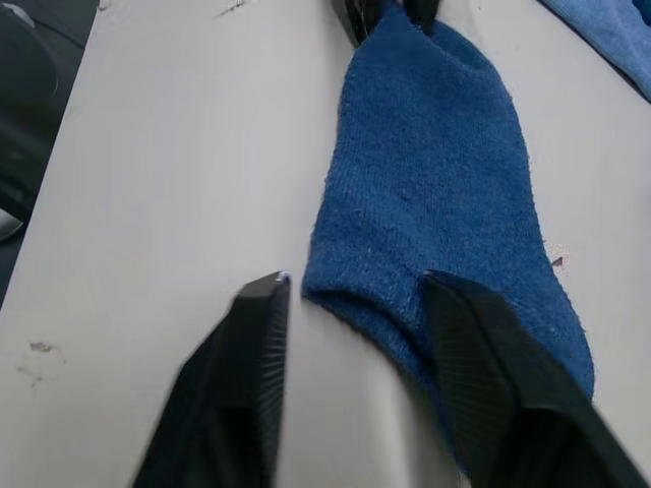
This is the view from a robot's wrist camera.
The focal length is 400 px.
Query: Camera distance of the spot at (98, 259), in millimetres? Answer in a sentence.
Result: The camera is separated from the spot at (98, 259) by 96 mm.
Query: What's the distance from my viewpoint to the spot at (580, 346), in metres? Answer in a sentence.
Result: The range from the camera to the spot at (580, 346) is 0.106 m.
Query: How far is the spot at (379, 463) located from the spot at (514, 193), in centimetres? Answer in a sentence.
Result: The spot at (514, 193) lies at a distance from the spot at (379, 463) of about 9.3 cm.
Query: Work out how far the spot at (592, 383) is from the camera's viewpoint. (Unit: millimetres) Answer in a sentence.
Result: The estimated depth of the spot at (592, 383) from the camera is 105 mm.
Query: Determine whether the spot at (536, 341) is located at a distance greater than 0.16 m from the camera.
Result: no
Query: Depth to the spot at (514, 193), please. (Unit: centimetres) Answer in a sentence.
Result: Looking through the camera, the spot at (514, 193) is about 13.1 cm away.
